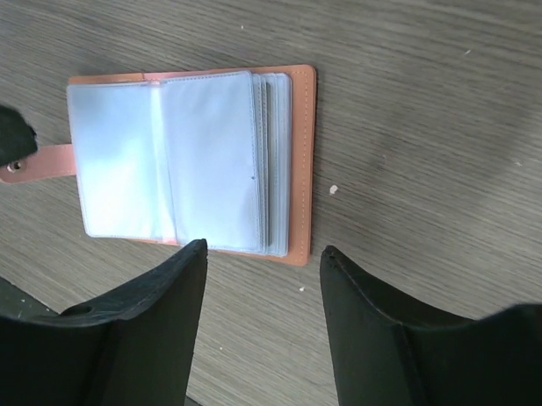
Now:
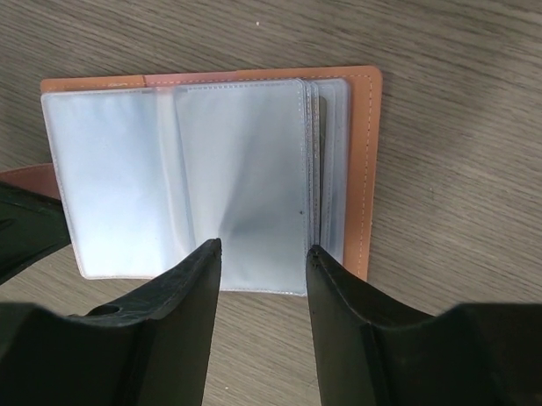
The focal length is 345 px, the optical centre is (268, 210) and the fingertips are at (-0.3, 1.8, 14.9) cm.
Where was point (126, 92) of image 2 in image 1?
[128, 85]
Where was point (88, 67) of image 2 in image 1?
[115, 68]
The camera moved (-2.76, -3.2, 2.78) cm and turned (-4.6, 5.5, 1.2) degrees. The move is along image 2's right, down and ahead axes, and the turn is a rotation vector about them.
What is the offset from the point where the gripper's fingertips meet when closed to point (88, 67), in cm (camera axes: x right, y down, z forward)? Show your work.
Match in image 1: (115, 68)
Lens distortion: small
Corrected for the turn = (115, 68) rotated by (4.6, -5.5, -1.2) degrees = (63, 30)
Shift in y = 30 - 67 = -37 px
Pixels from centre = 30 - 210 = -180 px
Depth = (focal length * move down - pixels from centre * move ahead) / shift = (345 * (-3.2) - (-180) * 2.78) / (-37) = (-1104 - (-500.4)) / (-37) = -603.6 / (-37) = 16.3 cm
Right of the camera: about -8.7 cm
Down from the camera: about -6.8 cm
Offset = (right, down, depth) - fingertips = (-8.7, -6.8, 16.3) - (-0.3, 1.8, 14.9) = (-8.4, -8.6, 1.4) cm
Between the fingers? no
